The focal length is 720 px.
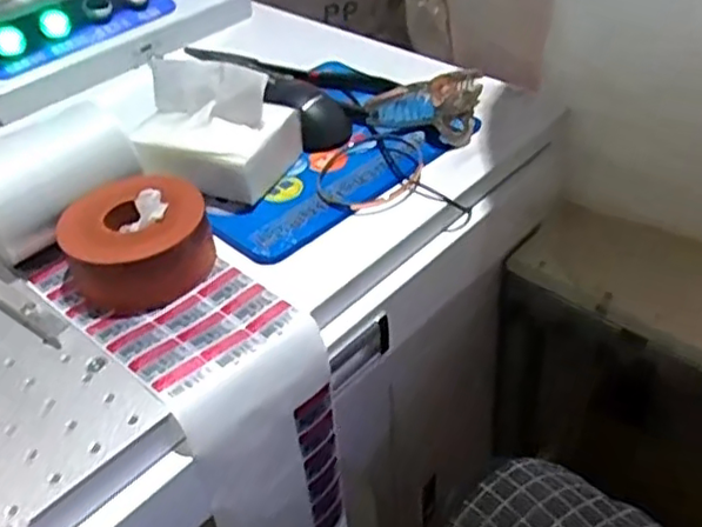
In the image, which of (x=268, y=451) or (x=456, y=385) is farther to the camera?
(x=456, y=385)

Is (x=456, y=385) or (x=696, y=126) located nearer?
(x=696, y=126)

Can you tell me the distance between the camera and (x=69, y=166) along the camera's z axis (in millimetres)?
523

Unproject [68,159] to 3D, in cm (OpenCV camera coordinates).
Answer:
(-20.0, -7.4, 52.2)

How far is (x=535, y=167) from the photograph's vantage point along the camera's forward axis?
620mm

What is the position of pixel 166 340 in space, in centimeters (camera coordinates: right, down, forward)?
(-11.7, 4.9, 46.6)

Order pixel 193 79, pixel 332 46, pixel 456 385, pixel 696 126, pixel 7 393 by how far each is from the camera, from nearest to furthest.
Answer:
pixel 7 393, pixel 696 126, pixel 193 79, pixel 456 385, pixel 332 46

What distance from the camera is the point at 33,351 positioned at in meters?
0.466

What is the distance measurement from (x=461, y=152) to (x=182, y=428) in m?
0.322

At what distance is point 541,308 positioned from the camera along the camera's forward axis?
0.676 meters

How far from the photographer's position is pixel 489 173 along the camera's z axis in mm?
575

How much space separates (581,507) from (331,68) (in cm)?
46.3

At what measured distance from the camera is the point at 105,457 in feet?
1.325

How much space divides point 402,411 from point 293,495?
23.1cm

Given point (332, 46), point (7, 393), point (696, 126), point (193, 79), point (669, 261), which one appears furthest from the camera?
point (332, 46)

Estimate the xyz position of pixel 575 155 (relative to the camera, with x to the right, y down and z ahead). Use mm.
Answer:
(191, -91, 607)

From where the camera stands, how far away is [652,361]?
0.624 meters

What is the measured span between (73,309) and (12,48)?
0.356 meters

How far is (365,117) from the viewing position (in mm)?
637

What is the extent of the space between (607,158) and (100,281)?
0.402 metres

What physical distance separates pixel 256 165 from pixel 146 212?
95mm

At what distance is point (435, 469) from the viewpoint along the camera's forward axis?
771 mm

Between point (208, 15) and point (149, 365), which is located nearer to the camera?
point (149, 365)
